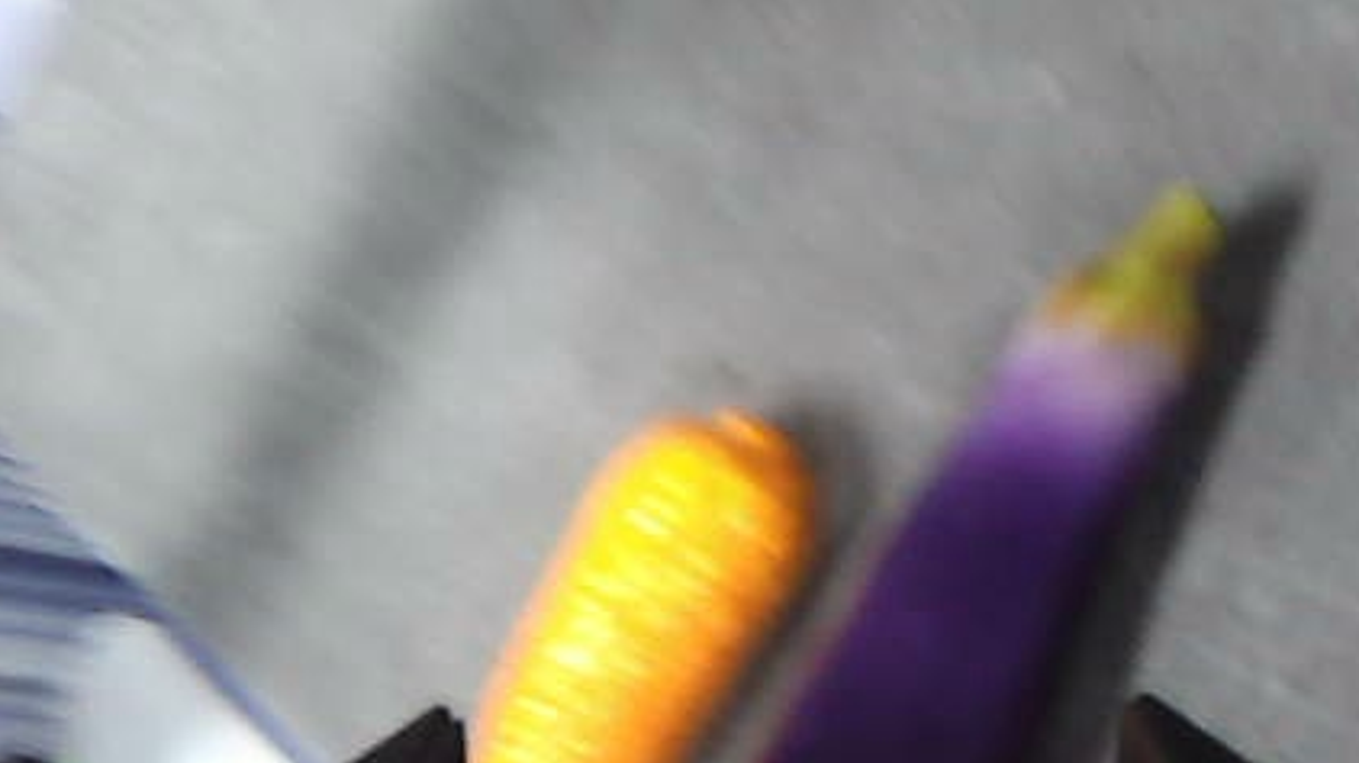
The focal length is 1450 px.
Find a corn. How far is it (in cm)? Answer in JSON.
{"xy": [619, 664], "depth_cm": 31.7}
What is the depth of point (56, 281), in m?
0.60
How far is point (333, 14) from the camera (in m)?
0.52
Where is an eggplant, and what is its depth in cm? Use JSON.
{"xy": [941, 700], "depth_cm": 25.7}
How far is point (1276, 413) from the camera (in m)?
0.28
